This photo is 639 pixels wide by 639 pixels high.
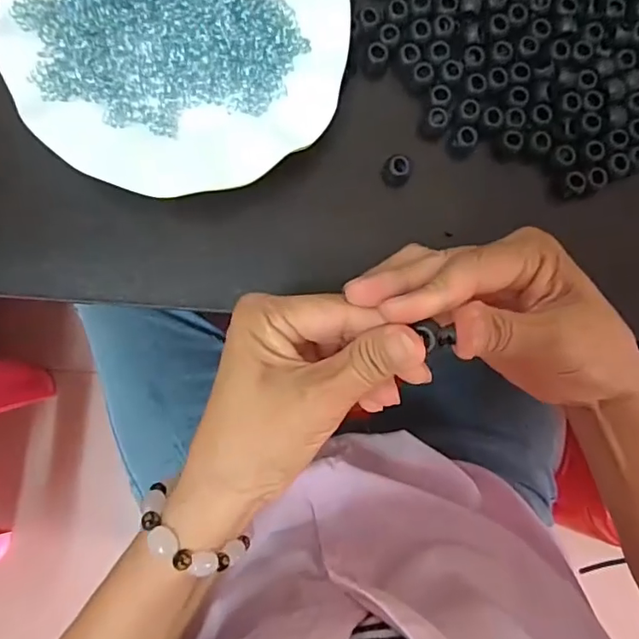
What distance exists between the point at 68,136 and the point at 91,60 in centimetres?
4.6

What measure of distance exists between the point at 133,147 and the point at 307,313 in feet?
0.492

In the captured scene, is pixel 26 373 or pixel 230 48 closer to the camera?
pixel 230 48

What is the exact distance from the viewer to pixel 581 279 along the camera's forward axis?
231 mm

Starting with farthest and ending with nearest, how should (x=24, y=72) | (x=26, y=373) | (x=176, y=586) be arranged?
(x=26, y=373)
(x=24, y=72)
(x=176, y=586)

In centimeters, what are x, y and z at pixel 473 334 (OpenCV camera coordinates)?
(6.1, 0.6, 20.6)

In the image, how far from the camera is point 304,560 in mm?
311

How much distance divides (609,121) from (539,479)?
321 millimetres

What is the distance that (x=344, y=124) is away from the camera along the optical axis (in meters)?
0.316

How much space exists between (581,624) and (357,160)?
301mm

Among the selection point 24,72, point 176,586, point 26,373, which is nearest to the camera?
point 176,586

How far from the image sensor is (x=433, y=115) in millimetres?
302

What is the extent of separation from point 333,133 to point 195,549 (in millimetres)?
239

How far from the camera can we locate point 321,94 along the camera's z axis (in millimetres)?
289

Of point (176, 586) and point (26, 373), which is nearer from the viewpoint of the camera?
point (176, 586)

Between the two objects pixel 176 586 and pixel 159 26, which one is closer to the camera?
pixel 176 586

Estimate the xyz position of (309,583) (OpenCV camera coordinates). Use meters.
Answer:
(-0.005, 0.150, 0.297)

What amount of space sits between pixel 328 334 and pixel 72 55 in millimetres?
214

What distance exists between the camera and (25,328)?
943 mm

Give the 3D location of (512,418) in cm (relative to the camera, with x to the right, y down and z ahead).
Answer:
(18.0, 9.2, 48.0)

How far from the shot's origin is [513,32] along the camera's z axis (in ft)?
1.000

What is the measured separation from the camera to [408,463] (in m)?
0.392

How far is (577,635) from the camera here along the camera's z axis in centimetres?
28.8
